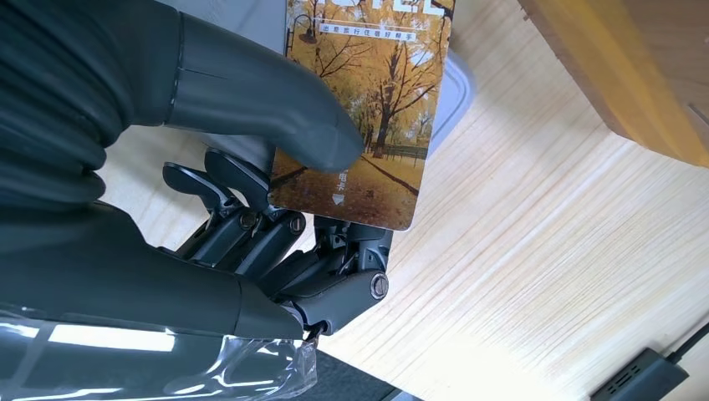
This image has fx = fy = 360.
Prompt: which is nearer, pixel column 609, row 279 or pixel column 539, row 150
Response: Pixel column 539, row 150

Prompt: Need to know how much deeper pixel column 548, row 353 is than pixel column 642, row 156.
Response: 4.4 cm

Prompt: How far back from the lens is pixel column 441, row 320?
Response: 26.7 cm

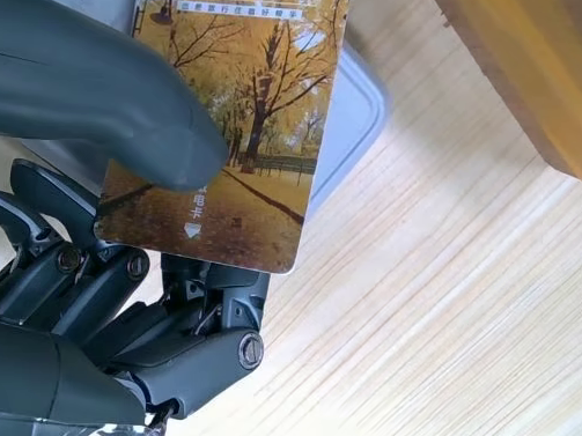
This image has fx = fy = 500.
Prompt: How far back from the lens is pixel column 545, row 233?
Response: 28.7 cm

